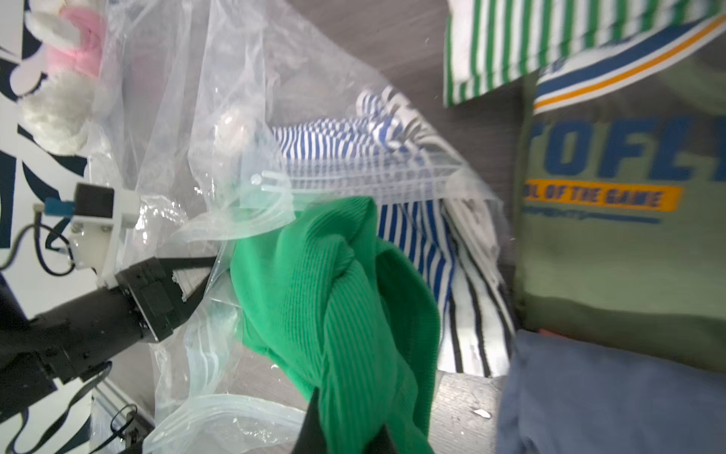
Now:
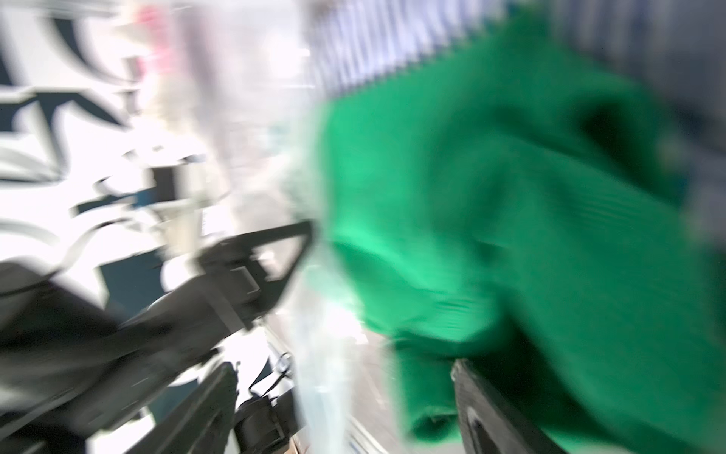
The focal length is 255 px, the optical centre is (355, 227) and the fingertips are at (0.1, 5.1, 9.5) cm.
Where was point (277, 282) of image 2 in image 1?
[188, 300]
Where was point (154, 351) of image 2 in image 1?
[52, 353]
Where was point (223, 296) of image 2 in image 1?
[146, 305]
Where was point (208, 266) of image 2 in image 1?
[134, 280]
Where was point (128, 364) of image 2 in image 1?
[24, 363]
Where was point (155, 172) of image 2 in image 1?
[83, 187]
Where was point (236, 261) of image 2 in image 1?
[158, 279]
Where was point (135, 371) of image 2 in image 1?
[29, 371]
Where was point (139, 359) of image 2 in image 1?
[35, 360]
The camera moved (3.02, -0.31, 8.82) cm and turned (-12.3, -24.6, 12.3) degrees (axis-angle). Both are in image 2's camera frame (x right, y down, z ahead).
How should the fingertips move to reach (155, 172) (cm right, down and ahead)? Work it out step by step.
Same point in image 1: (83, 187)
Lens distortion: small
With the camera's turn undone = (83, 187) rotated by (12.3, 24.6, -12.3) degrees = (240, 183)
Parallax in x = 240 - 155 = 85 px
Pixels from centre = 240 - 355 = -115 px
Depth = (focal length * move right - pixels from centre * move ahead) / parallax = (255 * 3.02 - (-115) * 8.82) / 85 = (770.1 - (-1014.3)) / 85 = 1784.4 / 85 = 21.0 cm
Right of the camera ≈ -16.5 cm
Down from the camera ≈ -4.3 cm
From the fingertips = (right, down, depth) - fingertips = (-16.5, -4.3, 21.0) - (0.1, 5.1, 9.5) = (-16.6, -9.4, 11.5) cm
Is that point where the fingertips would close? no
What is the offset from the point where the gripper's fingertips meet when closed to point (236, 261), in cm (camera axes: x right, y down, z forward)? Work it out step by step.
Same point in image 1: (158, 279)
Lens distortion: small
With the camera's turn undone = (158, 279) rotated by (12.3, 24.6, -12.3) degrees = (305, 241)
Parallax in x = 305 - 236 = 69 px
Pixels from centre = 305 - 355 = -50 px
Depth = (focal length * move right - pixels from centre * move ahead) / parallax = (255 * 3.02 - (-50) * 8.82) / 69 = (770.1 - (-441)) / 69 = 1211.1 / 69 = 17.6 cm
Right of the camera ≈ -8.2 cm
Down from the camera ≈ 2.1 cm
From the fingertips = (right, down, depth) - fingertips = (-8.2, 2.1, 17.6) - (0.1, 5.1, 9.5) = (-8.3, -3.0, 8.1) cm
Is that point where the fingertips would close? no
